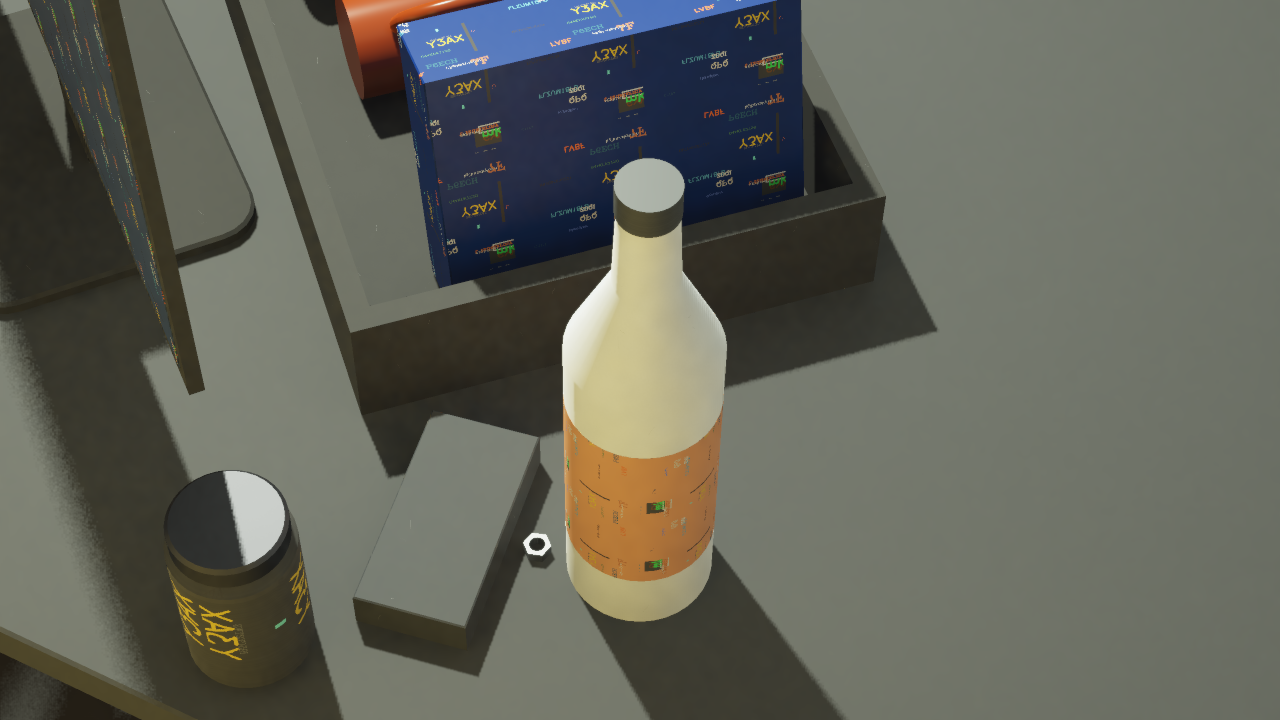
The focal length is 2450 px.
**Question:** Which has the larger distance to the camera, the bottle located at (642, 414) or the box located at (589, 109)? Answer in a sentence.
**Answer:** Comparing the box located at (589, 109) and the bottle located at (642, 414), the more distant object is the box.

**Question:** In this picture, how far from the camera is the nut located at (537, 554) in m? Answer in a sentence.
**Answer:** The nut located at (537, 554) lies at roughly 1.27 m from the camera.

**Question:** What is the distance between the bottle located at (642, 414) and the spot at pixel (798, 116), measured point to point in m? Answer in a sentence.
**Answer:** The spot at pixel (798, 116) lies at a distance from the bottle located at (642, 414) of about 0.28 m.

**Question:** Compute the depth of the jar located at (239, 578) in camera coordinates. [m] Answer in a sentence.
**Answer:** The jar located at (239, 578) has a depth from the camera of 1.15 m.

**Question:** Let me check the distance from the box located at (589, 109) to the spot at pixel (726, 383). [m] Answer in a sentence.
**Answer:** A straight line from the box located at (589, 109) to the spot at pixel (726, 383) would be 0.18 m long.

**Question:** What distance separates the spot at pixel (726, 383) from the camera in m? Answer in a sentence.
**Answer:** The scene depth at the spot at pixel (726, 383) is 1.35 m.

